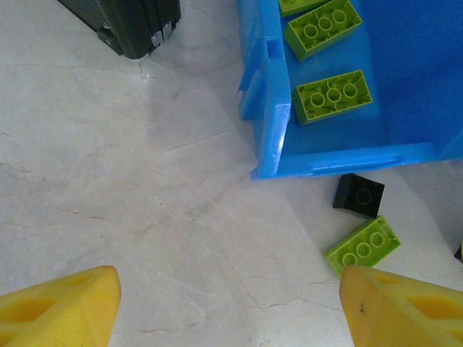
### After mirroring the image top-to-bottom, which would appear higher, the loose lime-green brick at 363,246 or the long black briefcase?
the loose lime-green brick

### Which side of the loose lime-green brick at 363,246 would I tap, right or left as seen in the image, to move it farther from the long black briefcase?
left

### With a left-right mirroring error, which side of the gripper would the long black briefcase show up on in the camera image, left or right?
right

### Reading the image line by line, starting at the top like a page of text, which of the loose lime-green brick at 363,246 or the long black briefcase comes earlier?
the long black briefcase

